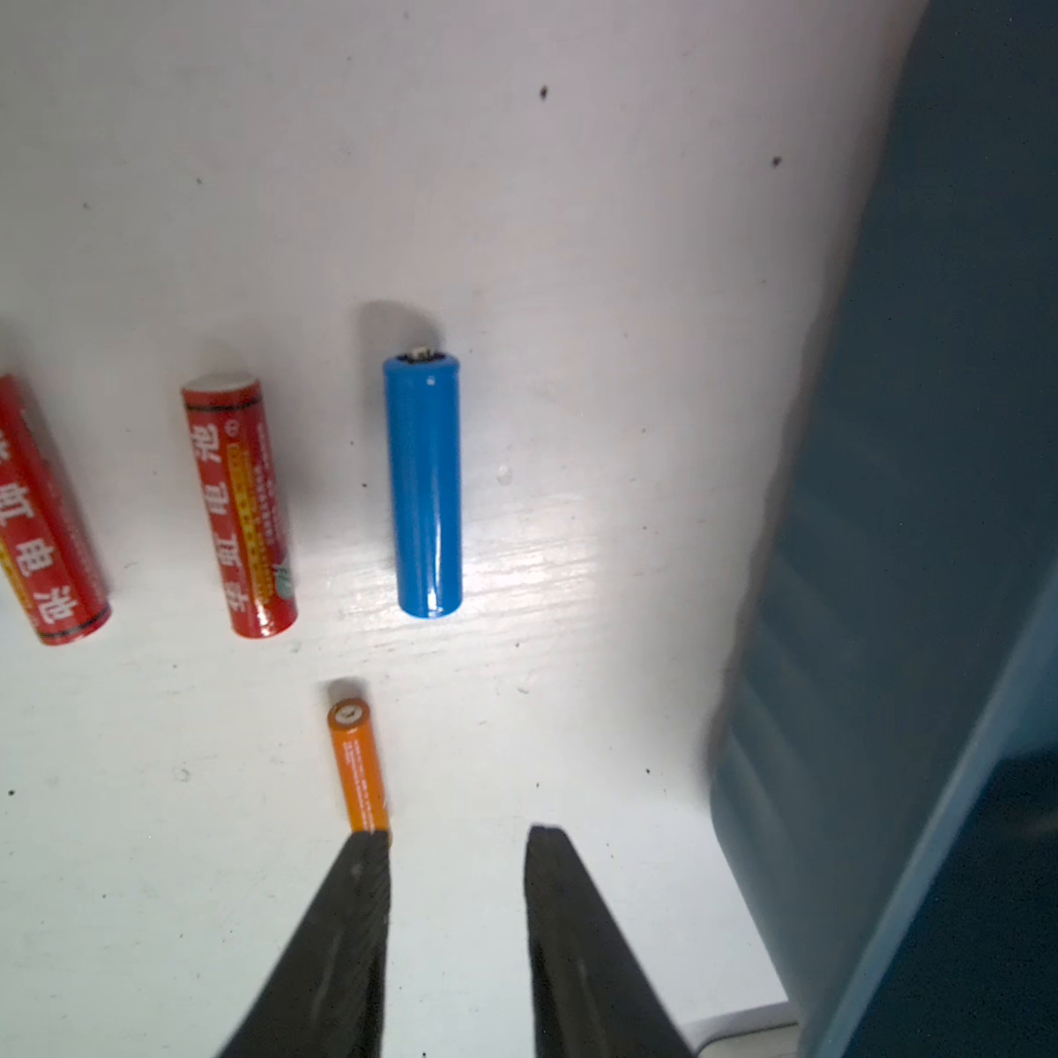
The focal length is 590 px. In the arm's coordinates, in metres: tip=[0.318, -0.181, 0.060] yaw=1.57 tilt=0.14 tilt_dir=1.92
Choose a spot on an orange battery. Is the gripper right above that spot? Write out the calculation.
Orange battery: at (358, 769)
Spot straight below the gripper: (438, 657)
Error right in the image ~ -0.021 m
Error up in the image ~ -0.022 m
Image right, in the arm's axes = (cos(yaw), sin(yaw)) = (cos(1.57), sin(1.57)) = (0.001, 1.000)
Image up, in the arm's axes = (-sin(yaw), cos(yaw)) = (-1.000, 0.001)
Move = error right * image right + error up * image up = -0.021 * (0.001, 1.000) + (-0.022) * (-1.000, 0.001) = (0.022, -0.021) m
New position = tip + move = (0.318, -0.181) + (0.022, -0.021) = (0.340, -0.202) m
Distance to move = sqrt(0.022**2 + (-0.021)**2) = 0.030 m
Lined up (within 0.02 m)? 0.030 >= 0.02, so no
